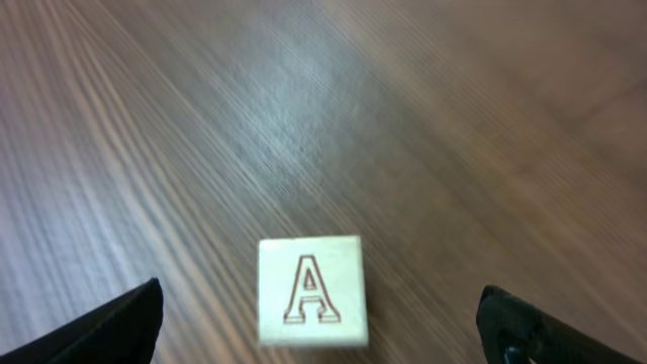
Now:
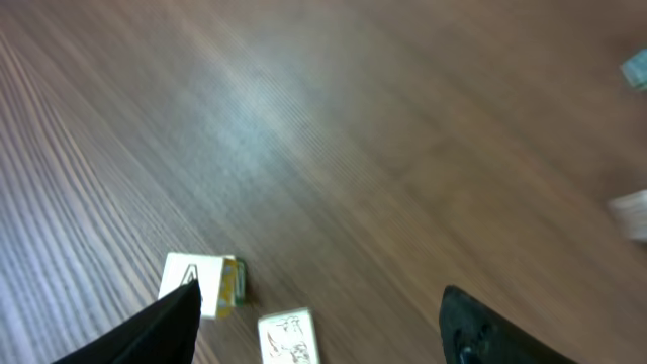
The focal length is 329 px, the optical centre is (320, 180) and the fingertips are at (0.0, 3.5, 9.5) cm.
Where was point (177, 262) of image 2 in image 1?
[280, 252]
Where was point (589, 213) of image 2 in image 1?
out of view
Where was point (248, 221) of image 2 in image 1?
[353, 192]
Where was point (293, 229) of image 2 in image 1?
[422, 204]
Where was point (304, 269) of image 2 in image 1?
[444, 265]
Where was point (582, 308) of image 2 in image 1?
out of view
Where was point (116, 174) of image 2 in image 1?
[167, 126]
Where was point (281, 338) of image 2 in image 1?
out of view
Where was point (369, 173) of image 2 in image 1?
[533, 125]
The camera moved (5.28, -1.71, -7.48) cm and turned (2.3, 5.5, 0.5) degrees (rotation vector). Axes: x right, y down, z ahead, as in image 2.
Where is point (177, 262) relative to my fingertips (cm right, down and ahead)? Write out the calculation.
Match in image 1: (280, 252)
Lens distortion: small
Corrected for the turn = (280, 252) rotated by (-2.3, -5.5, -0.5) degrees = (248, 268)
Disparity in x = 248 - 177 = 71 px
Pixels from centre = 248 - 320 = -72 px
Depth = (focal length × move right - pixels from centre × move ahead) / disparity = (329 × 5.28 - (-72) × (-7.48)) / 71 = (1737.12 - 538.56) / 71 = 1198.56 / 71 = 16.9 cm
Right of the camera = (x - centre x) × depth / focal length = (177 - 320) × 16.9 / 329 = -7.3 cm
Down from the camera = (y - centre y) × depth / focal length = (262 - 180) × 16.9 / 329 = 4.2 cm
Offset = (right, down, depth) - fingertips = (-7.3, 4.2, 16.9) - (0.0, 3.5, 9.5) = (-7.3, 0.7, 7.4) cm
Would the fingertips close on that exact spot? no
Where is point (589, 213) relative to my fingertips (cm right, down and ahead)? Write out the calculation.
Match in image 1: out of view, so can't triangulate
Depth ≈ 24.2 cm
Right of the camera ≈ 20.1 cm
Down from the camera ≈ 2.5 cm
Offset = (right, down, depth) - fingertips = (20.1, 2.5, 24.2) - (0.0, 3.5, 9.5) = (20.1, -1.0, 14.7) cm
Would the fingertips close on that exact spot? no
